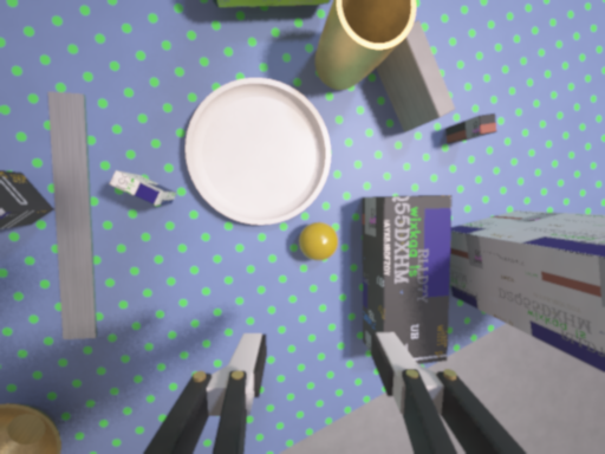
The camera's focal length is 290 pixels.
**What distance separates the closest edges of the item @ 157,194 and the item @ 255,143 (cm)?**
2.2

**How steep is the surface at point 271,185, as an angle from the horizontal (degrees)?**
0

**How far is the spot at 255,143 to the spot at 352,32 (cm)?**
13.1

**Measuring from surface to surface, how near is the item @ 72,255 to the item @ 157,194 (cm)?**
3.9

